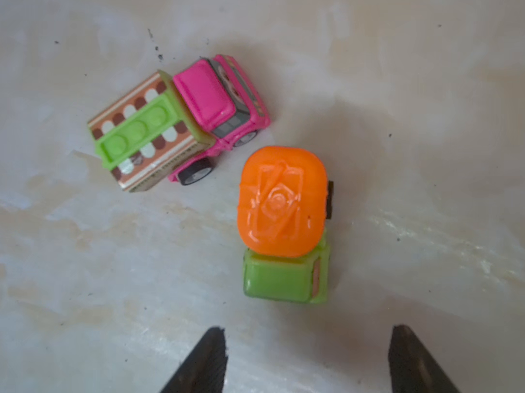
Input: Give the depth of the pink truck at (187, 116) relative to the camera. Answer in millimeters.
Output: 100 mm
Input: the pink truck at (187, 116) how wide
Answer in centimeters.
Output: 3.7 cm
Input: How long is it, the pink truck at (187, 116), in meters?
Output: 0.053 m
